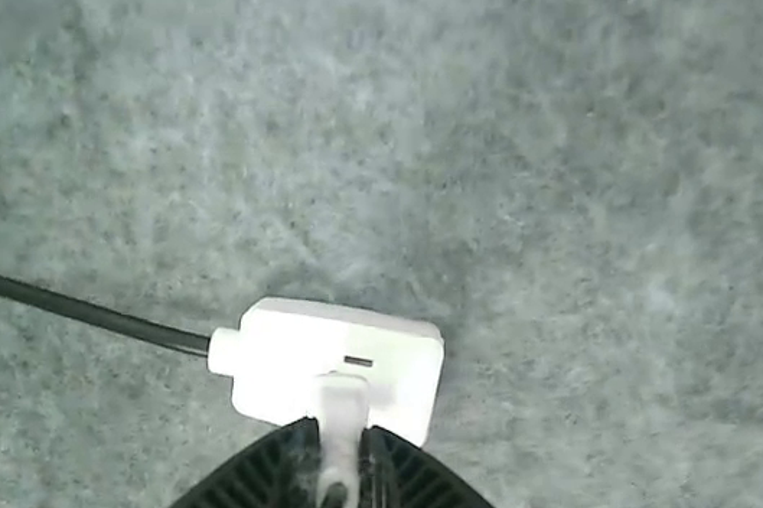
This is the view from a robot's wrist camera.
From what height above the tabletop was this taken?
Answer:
around 16.0 centimeters
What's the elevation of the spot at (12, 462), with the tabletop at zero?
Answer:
around 0.0 centimeters
